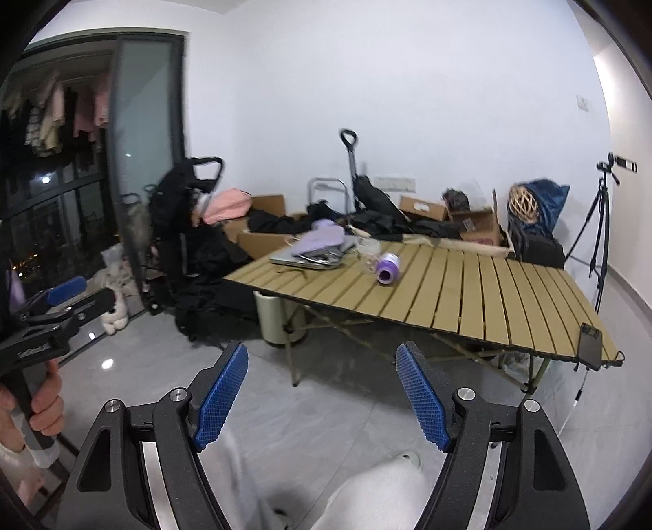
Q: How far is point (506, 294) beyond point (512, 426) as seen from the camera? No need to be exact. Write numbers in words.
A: nineteen inches
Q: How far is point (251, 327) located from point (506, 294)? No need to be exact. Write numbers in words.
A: forty-eight inches
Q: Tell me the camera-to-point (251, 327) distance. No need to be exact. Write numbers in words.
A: fifty-three inches
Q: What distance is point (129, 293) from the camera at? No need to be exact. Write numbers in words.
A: seventy-two inches
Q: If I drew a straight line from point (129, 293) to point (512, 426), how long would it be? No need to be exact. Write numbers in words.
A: one hundred inches
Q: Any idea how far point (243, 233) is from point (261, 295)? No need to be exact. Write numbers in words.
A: seventeen inches
